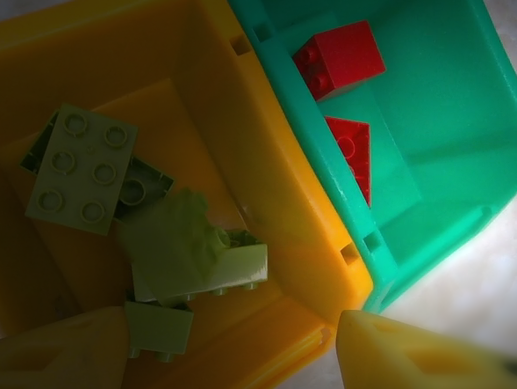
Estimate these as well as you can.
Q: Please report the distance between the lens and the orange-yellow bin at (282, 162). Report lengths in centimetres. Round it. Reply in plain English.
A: Judging by eye, the orange-yellow bin at (282, 162) is 13 cm from the camera.
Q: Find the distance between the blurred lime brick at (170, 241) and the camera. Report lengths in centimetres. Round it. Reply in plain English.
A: The camera is separated from the blurred lime brick at (170, 241) by 16 cm.
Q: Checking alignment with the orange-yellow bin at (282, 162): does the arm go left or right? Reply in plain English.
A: Relative to my fingers, the orange-yellow bin at (282, 162) is on my right.
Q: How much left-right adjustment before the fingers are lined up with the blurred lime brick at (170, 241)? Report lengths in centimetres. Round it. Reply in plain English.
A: Lining my fingers up with the blurred lime brick at (170, 241) takes a sideways move of 3 cm left.
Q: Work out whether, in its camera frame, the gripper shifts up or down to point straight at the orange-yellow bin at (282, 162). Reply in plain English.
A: For pointing at the orange-yellow bin at (282, 162), the required shift in the wrist image is up.
